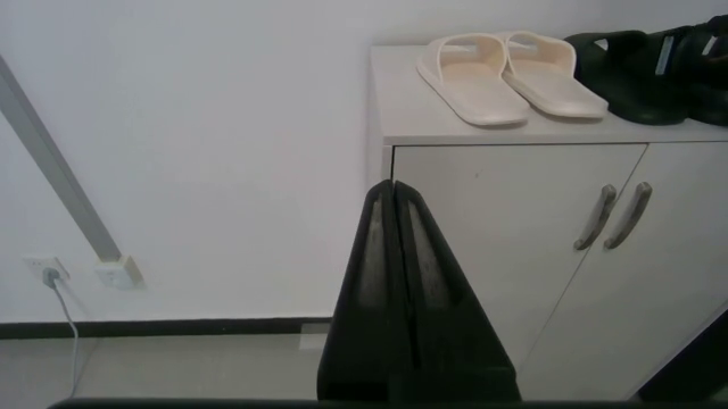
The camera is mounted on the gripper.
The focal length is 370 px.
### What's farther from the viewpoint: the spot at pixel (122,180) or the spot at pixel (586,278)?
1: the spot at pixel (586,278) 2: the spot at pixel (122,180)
2

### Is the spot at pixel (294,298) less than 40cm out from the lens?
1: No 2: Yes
1

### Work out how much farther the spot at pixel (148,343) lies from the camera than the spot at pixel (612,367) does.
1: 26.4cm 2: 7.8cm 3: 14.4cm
1

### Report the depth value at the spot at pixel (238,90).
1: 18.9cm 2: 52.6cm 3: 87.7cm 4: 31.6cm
2

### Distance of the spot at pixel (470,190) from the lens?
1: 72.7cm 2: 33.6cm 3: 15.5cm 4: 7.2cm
2

